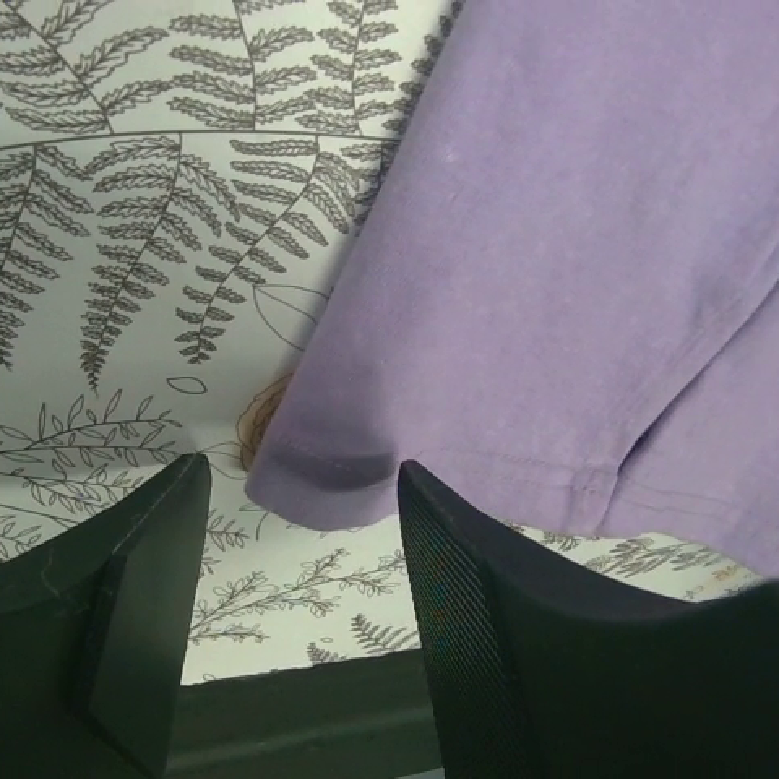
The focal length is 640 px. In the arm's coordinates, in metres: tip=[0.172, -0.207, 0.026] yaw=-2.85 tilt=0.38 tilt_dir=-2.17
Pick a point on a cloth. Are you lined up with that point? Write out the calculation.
Cloth: at (611, 179)
Going straight down, the gripper lands at: (292, 460)
Error right in the picture ≈ 0.072 m
Error up in the picture ≈ 0.061 m
Picture right, in the arm's axes = (cos(yaw), sin(yaw)) = (cos(-2.85), sin(-2.85)) = (-0.958, -0.287)
Picture up, in the arm's axes = (-sin(yaw), cos(yaw)) = (0.287, -0.958)
Move = error right × picture right + error up × picture up = 0.072 × (-0.958, -0.287) + 0.061 × (0.287, -0.958) = (-0.051, -0.079) m
New position = tip + move = (0.172, -0.207) + (-0.051, -0.079) = (0.121, -0.286) m
Distance to move = √((-0.051)² + (-0.079)²) = 0.094 m
Lined up (within 0.02 m)? 0.094 ≥ 0.02, so no
